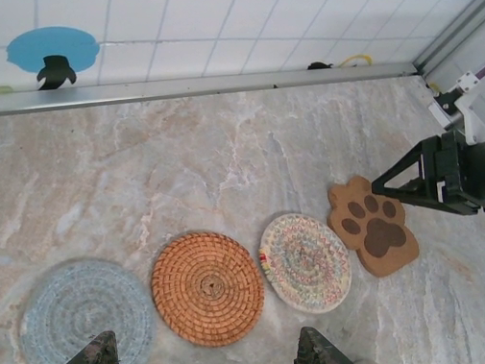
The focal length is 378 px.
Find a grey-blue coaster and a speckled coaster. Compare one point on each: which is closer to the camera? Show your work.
Grey-blue coaster: at (84, 318), depth ≈ 30.1 cm
Speckled coaster: at (304, 261), depth ≈ 38.7 cm
Compare the depths: 30.1 < 38.7
Answer: grey-blue coaster
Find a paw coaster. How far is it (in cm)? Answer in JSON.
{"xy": [373, 226], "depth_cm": 43.7}
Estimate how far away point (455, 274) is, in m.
0.452
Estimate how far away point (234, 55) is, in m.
0.489
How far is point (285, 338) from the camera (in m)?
0.351
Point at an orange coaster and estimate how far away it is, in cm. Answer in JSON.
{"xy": [206, 287], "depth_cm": 34.5}
